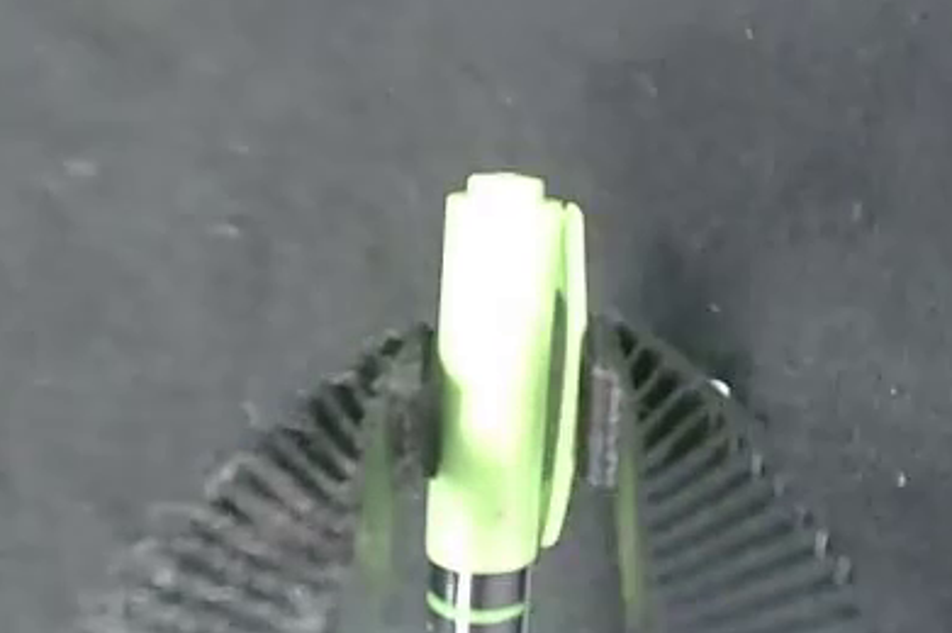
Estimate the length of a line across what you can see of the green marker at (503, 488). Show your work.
Physical span ≈ 1.7 cm
Edges: (430, 483), (569, 493)
Span in the image = √((569 - 430)² + (493 - 483)²) = 139 px
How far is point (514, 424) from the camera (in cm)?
12.2
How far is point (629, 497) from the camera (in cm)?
10.3
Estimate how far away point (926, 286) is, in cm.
15.4
